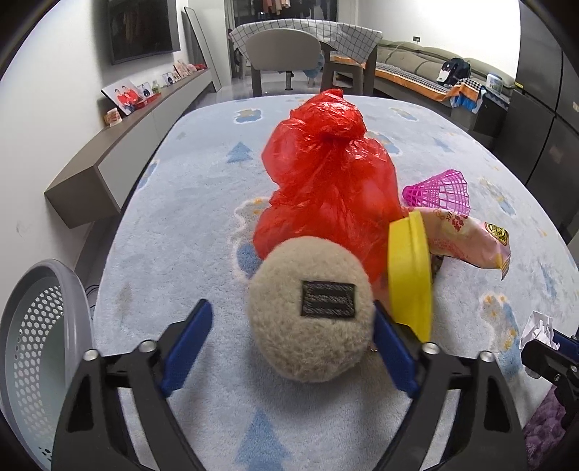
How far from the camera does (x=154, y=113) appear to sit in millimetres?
821

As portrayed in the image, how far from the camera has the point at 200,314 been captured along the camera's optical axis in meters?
0.097

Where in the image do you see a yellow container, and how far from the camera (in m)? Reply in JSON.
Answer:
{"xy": [410, 275], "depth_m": 0.084}

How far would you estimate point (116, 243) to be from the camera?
17.2 centimetres

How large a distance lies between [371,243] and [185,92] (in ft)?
6.067

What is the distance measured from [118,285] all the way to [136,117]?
0.998 m

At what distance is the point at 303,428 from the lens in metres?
0.090

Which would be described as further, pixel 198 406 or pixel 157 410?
pixel 198 406

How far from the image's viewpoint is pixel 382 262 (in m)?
0.121

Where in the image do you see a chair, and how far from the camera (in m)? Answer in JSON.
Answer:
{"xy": [285, 61], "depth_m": 0.818}

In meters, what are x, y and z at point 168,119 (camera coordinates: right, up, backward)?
(-0.715, 0.725, -1.012)

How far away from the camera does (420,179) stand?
0.765ft

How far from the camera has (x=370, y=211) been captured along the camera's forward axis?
0.118 m

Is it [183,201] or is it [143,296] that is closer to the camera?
[143,296]

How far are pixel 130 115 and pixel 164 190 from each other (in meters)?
1.054

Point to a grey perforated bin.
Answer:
(39, 347)

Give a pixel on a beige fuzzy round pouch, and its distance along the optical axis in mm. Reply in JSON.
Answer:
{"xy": [311, 311], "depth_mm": 90}

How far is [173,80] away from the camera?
54.16 inches

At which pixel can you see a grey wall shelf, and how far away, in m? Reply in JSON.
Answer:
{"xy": [119, 155], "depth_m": 0.577}

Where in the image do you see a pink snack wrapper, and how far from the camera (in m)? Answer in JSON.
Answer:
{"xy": [466, 240], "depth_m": 0.095}

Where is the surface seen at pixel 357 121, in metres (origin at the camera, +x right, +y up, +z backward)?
(0.042, 0.075, -0.118)

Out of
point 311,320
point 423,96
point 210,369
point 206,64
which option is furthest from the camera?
point 206,64

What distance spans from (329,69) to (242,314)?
1717mm
